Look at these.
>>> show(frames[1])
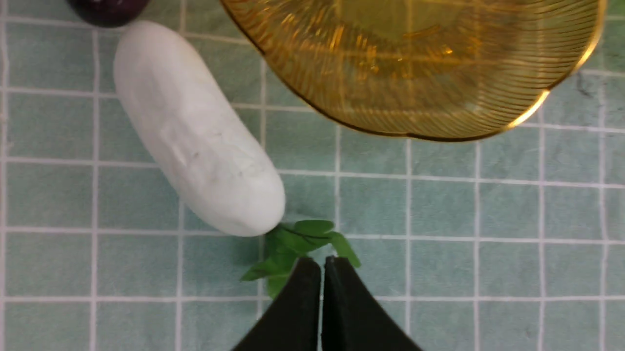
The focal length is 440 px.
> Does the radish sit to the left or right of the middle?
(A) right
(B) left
(B) left
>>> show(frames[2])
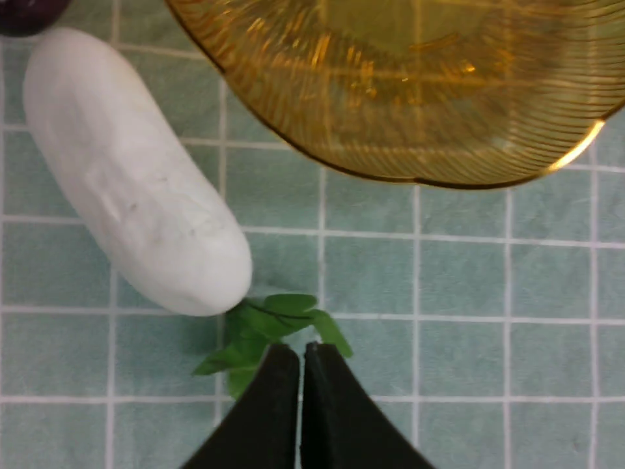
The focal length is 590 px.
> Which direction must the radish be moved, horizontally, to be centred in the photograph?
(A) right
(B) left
(A) right
